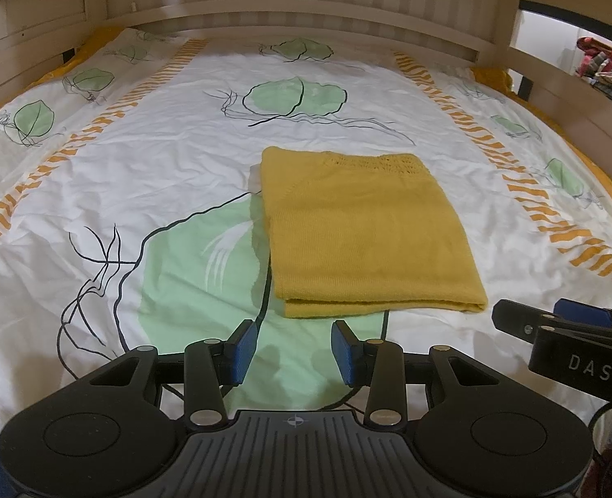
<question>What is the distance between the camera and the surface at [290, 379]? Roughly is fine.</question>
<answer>0.20 metres</answer>
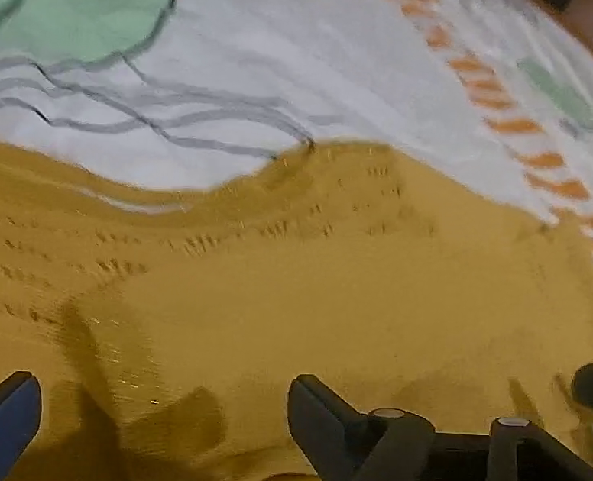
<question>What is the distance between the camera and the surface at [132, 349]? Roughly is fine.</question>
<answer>0.17 metres</answer>
